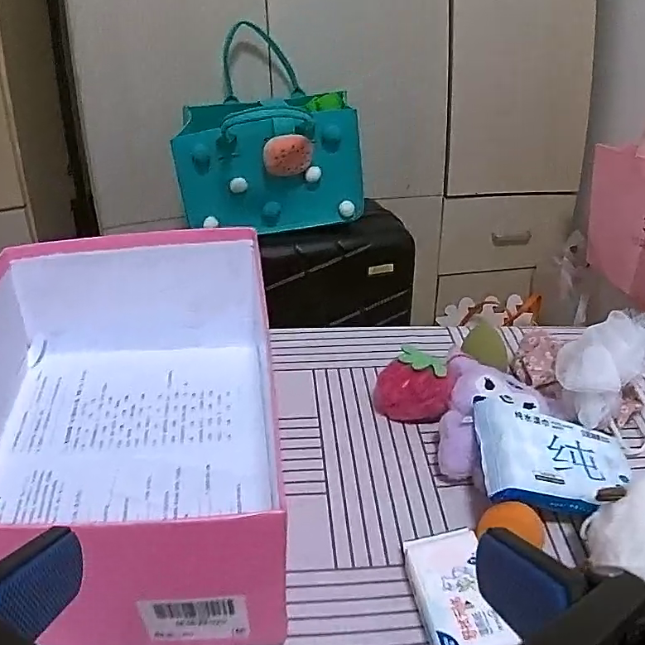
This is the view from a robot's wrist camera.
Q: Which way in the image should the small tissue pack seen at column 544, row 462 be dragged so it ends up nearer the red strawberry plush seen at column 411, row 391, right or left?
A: left
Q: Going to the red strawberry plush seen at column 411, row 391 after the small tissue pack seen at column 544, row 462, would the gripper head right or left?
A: left
